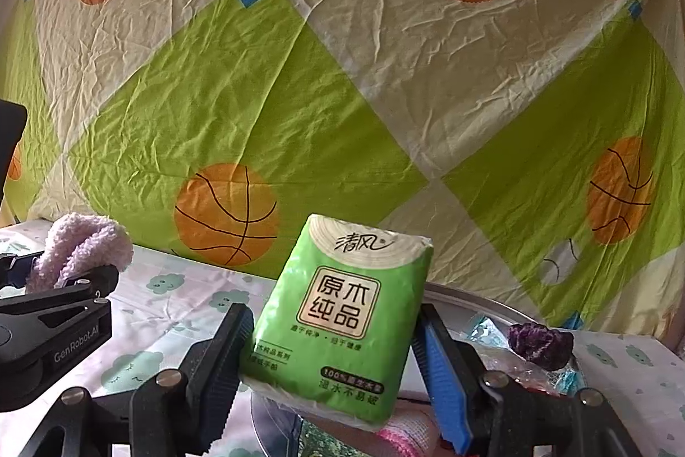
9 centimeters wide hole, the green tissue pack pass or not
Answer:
yes
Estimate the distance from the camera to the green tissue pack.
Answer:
The distance between the lens and the green tissue pack is 9.5 centimeters.
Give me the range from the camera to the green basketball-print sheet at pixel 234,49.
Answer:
From the viewpoint of this photo, the green basketball-print sheet at pixel 234,49 is 37.6 centimeters away.
